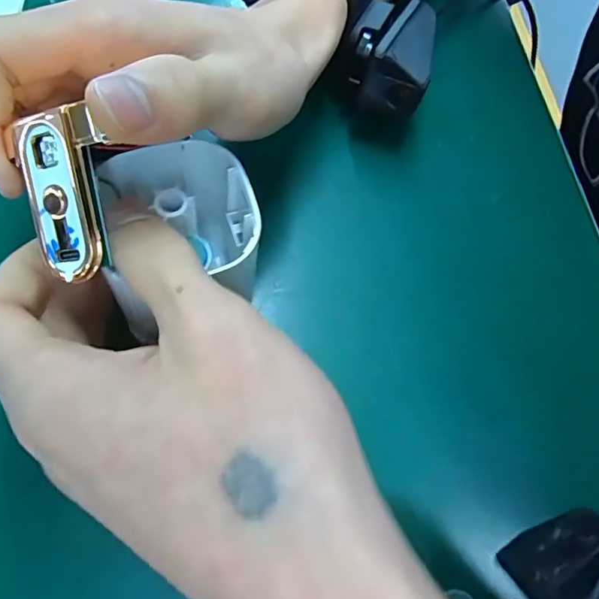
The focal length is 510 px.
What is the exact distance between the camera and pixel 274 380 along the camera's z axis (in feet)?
0.38

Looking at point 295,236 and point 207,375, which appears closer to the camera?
point 207,375

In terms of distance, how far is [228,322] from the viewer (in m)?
0.12

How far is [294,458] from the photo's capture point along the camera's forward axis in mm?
110

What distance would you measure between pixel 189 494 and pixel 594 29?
29.6cm

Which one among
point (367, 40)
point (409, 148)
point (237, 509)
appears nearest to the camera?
point (237, 509)

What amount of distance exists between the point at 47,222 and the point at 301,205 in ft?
0.45

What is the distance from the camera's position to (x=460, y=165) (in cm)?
26.8

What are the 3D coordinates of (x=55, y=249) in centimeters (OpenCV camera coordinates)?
(-7.2, -1.5, 14.2)

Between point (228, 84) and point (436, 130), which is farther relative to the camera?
point (436, 130)

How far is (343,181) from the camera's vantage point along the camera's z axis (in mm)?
261

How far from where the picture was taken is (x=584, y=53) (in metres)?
0.28

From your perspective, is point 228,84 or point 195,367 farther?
point 228,84

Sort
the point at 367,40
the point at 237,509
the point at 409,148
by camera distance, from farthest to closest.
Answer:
the point at 409,148, the point at 367,40, the point at 237,509

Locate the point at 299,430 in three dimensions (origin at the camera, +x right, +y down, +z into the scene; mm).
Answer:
(-1, 28, 112)

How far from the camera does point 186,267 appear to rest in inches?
5.24

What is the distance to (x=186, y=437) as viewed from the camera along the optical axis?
0.360 feet

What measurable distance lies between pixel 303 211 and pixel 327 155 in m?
0.03

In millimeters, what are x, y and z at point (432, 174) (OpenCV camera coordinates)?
(66, -64, 266)

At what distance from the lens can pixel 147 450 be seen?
0.11 metres

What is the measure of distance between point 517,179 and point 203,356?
0.21m

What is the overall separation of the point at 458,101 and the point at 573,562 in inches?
8.88
